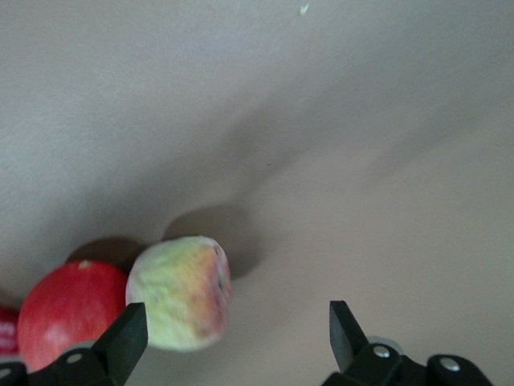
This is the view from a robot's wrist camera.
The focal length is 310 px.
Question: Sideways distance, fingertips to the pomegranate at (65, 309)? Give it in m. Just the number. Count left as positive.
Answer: 0.108

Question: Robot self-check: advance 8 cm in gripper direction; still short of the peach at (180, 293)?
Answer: no

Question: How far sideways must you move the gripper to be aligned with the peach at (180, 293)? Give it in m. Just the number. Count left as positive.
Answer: 0.039

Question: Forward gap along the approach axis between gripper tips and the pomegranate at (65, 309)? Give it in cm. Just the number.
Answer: 2.5

